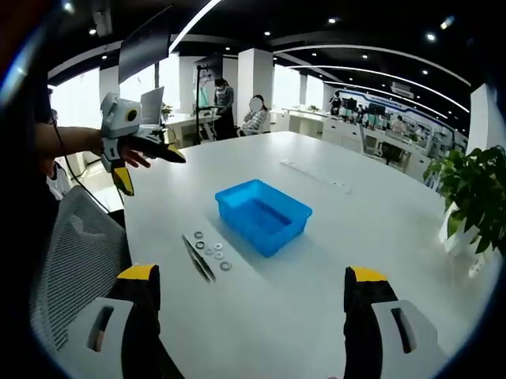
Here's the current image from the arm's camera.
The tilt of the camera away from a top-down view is 59°.
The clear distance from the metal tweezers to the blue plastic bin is 8.0 cm.
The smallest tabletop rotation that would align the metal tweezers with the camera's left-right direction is 52°.
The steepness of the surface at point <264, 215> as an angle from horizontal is 2°.
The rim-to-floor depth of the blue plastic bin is 5.3 cm.
